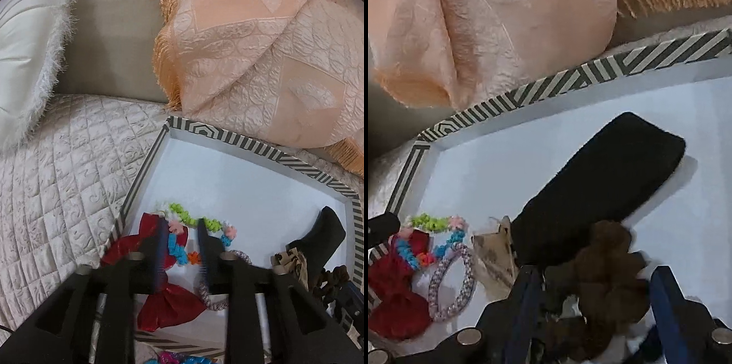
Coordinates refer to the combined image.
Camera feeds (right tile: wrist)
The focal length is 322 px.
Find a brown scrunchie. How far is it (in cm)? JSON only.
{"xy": [606, 267], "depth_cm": 13.6}
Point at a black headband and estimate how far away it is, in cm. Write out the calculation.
Pixel: (603, 184)
Endpoints: (522, 265), (659, 128)
Span in pixels = √((659 − 522)² + (265 − 128)²) = 194 px
True span ≈ 10.5 cm
Distance = focal length × true span ÷ span in pixels = 322 × 10.5 ÷ 194 = 17.4 cm
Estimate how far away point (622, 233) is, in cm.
13.5
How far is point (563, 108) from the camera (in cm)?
25.4
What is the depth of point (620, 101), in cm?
23.0
